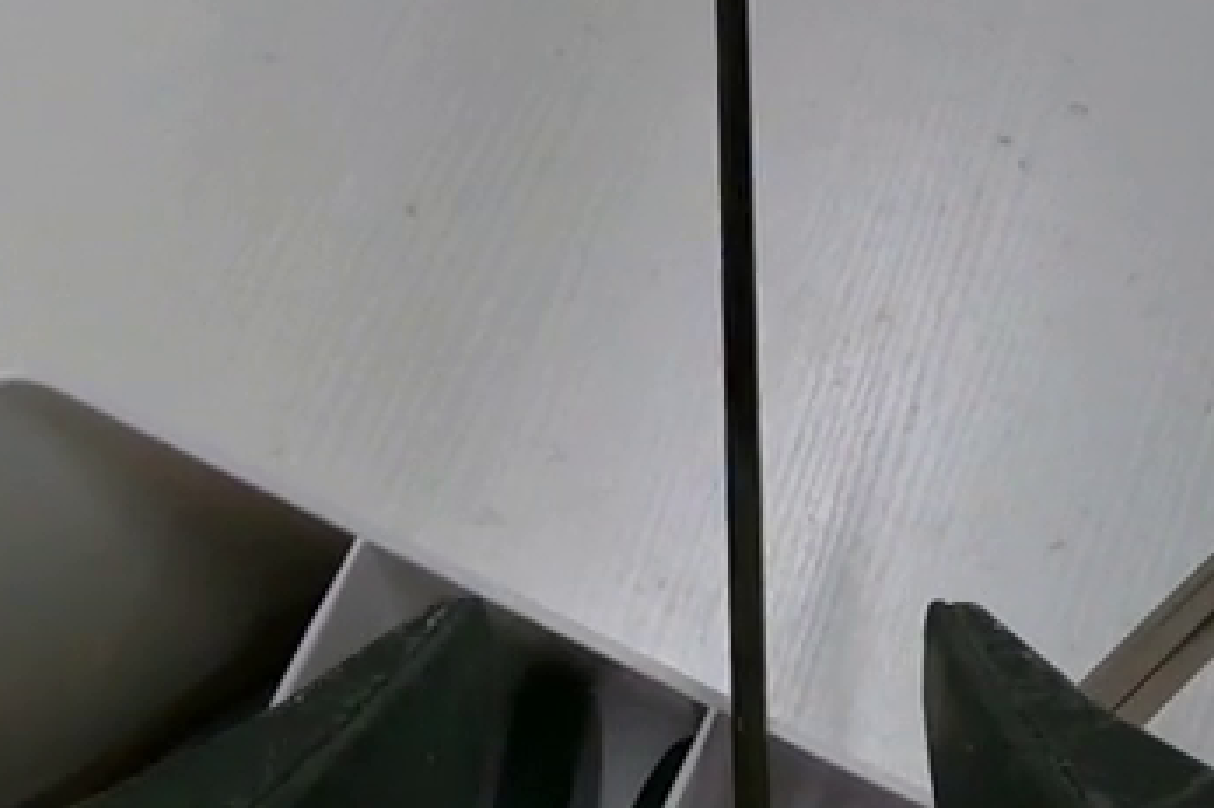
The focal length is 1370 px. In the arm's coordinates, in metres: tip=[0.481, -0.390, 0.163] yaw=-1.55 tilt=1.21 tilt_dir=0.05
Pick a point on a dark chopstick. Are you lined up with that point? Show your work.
Dark chopstick: at (736, 501)
Going straight down, the gripper lands at: (745, 708)
Gap right in the image ≈ -0.010 m
Gap up in the image ≈ 0.056 m
Image right, in the arm's axes = (cos(yaw), sin(yaw)) = (cos(-1.55), sin(-1.55)) = (0.021, -1.000)
Image up, in the arm's axes = (-sin(yaw), cos(yaw)) = (1.000, 0.021)
Move = gap right × image right + gap up × image up = -0.010 × (0.021, -1.000) + 0.056 × (1.000, 0.021) = (0.056, 0.011) m
New position = tip + move = (0.481, -0.390) + (0.056, 0.011) = (0.537, -0.379) m
Length of the move = √(0.056² + 0.011²) = 0.057 m
Lined up (within 0.02 m)? 0.057 ≥ 0.02, so no
